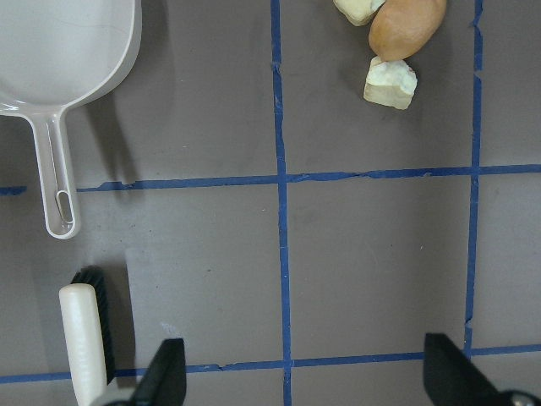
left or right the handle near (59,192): left
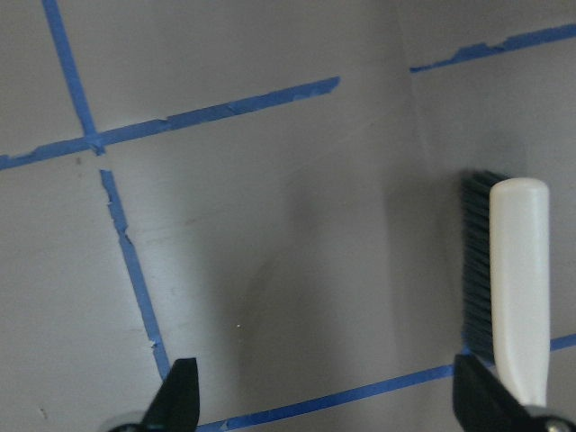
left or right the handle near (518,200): right
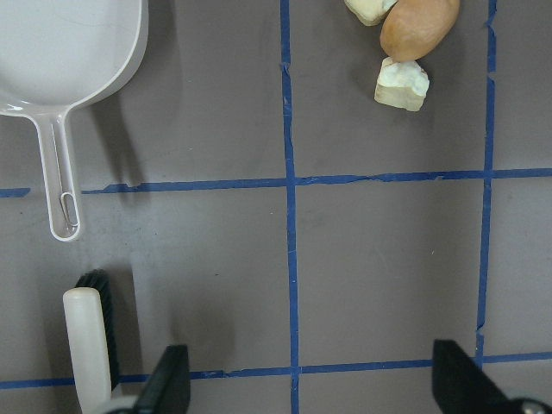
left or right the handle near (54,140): left
